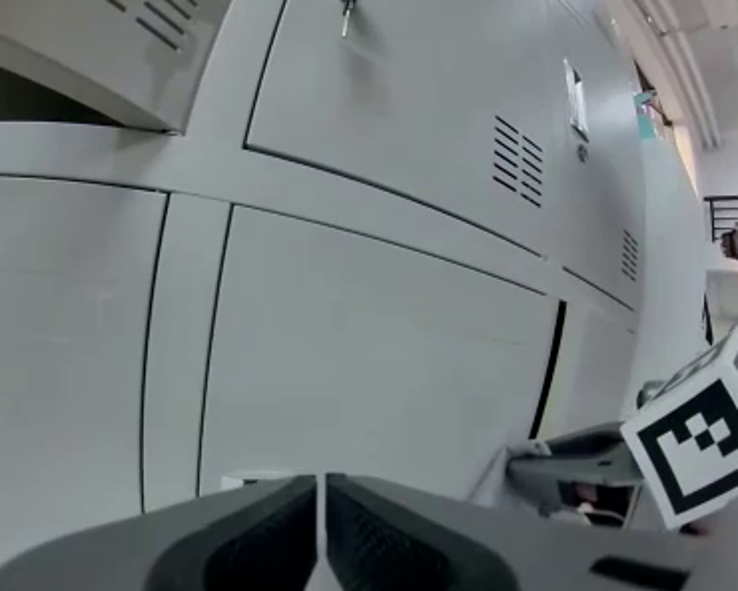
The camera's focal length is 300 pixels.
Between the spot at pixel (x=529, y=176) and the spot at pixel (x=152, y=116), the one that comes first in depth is the spot at pixel (x=152, y=116).
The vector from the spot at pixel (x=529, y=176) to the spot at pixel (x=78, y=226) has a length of 31.7 centimetres.
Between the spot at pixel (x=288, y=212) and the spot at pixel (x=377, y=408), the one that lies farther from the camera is the spot at pixel (x=377, y=408).
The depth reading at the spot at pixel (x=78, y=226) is 10.0 centimetres.
